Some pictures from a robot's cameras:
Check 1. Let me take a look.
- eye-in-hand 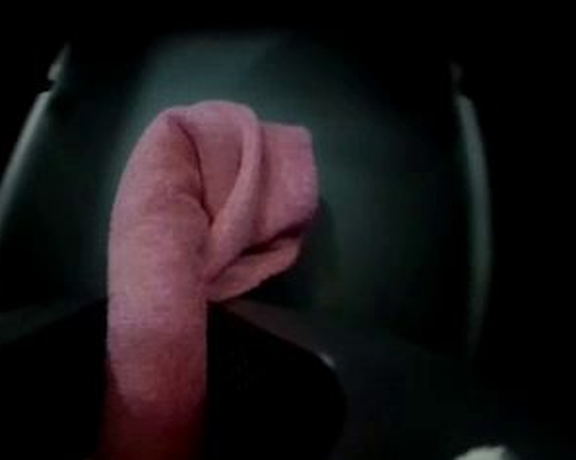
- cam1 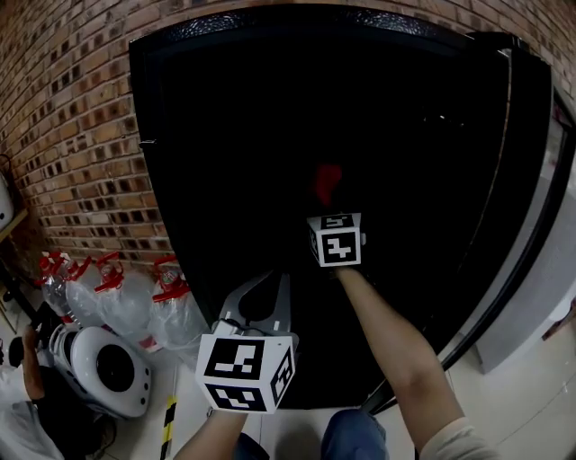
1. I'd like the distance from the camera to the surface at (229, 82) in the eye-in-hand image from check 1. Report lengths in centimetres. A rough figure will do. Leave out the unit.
15
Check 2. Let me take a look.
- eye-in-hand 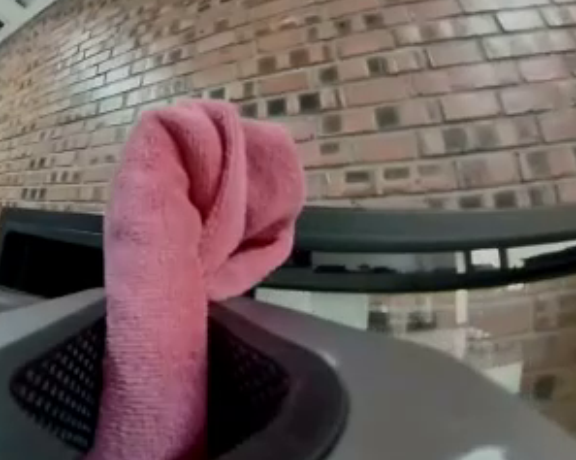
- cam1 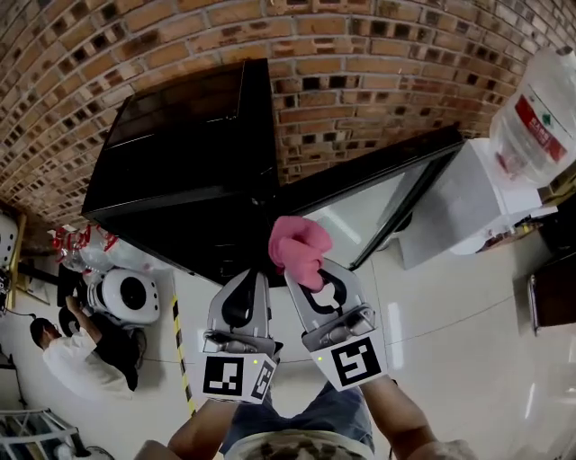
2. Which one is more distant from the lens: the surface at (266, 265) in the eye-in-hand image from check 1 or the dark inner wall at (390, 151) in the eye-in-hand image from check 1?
dark inner wall at (390, 151) in the eye-in-hand image from check 1
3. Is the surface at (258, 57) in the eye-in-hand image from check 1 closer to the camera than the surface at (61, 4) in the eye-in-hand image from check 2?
Yes
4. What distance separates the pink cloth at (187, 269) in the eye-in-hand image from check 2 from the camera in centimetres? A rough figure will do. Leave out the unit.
8
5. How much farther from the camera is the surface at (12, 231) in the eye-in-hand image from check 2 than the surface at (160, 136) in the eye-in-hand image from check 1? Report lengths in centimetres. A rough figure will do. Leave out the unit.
20
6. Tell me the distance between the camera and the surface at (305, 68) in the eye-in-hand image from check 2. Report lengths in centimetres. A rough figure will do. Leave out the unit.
61
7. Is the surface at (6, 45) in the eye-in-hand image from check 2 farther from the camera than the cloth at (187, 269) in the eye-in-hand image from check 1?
Yes
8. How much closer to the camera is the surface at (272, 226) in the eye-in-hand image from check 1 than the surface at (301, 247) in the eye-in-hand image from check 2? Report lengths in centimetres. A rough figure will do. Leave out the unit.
5
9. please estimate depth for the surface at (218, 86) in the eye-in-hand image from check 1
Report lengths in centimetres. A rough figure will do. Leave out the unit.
15
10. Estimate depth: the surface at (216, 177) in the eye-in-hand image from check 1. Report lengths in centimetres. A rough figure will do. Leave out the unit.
9
